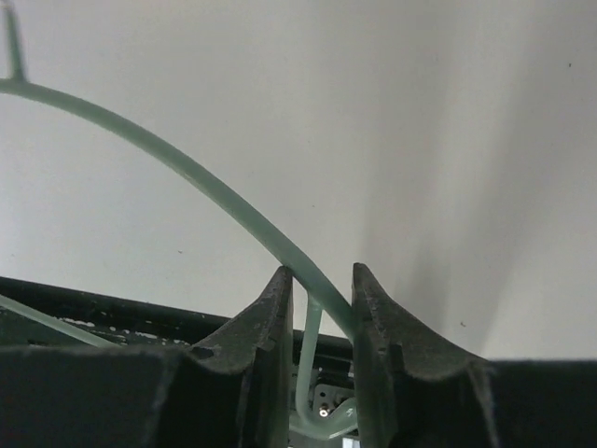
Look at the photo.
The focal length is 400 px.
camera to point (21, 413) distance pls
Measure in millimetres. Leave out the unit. 32
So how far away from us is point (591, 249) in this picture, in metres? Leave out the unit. 0.332
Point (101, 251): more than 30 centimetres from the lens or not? yes
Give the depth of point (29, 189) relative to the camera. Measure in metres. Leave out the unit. 0.454
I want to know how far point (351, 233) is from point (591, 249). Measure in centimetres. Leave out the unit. 21.4
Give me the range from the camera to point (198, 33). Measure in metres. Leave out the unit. 0.358
